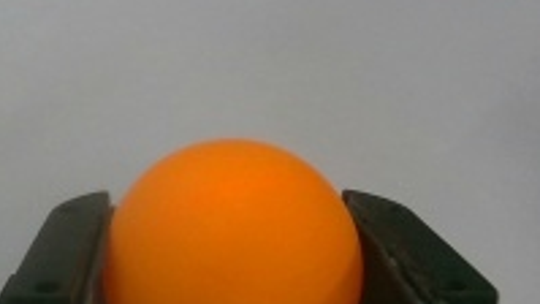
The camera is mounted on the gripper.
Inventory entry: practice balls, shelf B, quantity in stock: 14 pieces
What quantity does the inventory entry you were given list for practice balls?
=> 14 pieces
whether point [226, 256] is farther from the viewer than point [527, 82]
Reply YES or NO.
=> NO
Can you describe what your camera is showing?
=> A smooth, bright orange ball sits between two dark gripper fingers at the bottom of the view, against a plain grey surface.
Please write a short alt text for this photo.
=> An orange ball between dark gripper fingers against a plain grey background.
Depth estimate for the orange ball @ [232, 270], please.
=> The camera is 0.067 m from the orange ball @ [232, 270].
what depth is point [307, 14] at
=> I'd say 0.332 m.
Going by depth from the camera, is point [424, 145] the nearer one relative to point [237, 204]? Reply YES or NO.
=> NO
